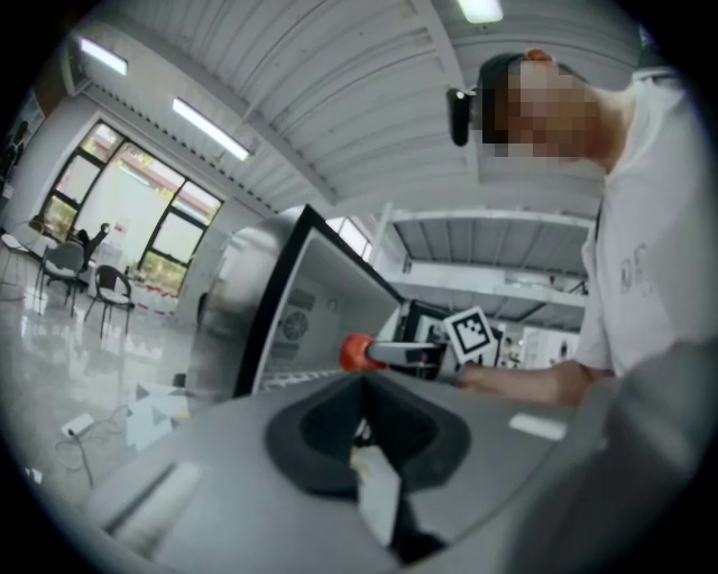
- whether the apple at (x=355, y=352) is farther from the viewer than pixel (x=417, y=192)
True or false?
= False
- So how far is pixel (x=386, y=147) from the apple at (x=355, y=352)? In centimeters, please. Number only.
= 202.6
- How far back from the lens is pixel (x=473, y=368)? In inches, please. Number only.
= 8.0
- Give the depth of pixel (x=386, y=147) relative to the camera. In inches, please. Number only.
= 58.4
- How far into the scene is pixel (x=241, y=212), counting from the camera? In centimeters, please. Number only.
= 286.1
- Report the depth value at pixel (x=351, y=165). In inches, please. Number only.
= 72.5
